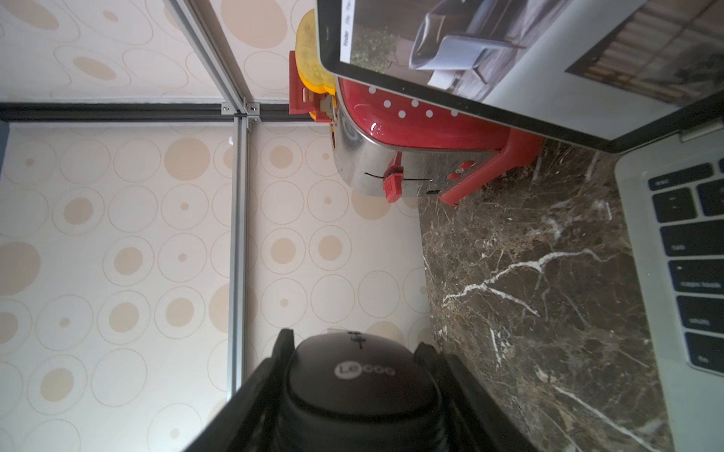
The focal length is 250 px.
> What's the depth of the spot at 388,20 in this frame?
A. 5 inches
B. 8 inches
A.
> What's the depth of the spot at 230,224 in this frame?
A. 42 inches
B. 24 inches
B.
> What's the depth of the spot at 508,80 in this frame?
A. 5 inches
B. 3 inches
A.
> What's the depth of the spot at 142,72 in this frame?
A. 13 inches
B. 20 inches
B.
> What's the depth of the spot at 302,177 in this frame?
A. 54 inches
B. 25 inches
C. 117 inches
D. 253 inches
B.
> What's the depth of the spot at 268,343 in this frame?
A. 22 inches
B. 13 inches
A.
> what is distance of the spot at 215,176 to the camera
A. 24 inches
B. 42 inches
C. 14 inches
A.
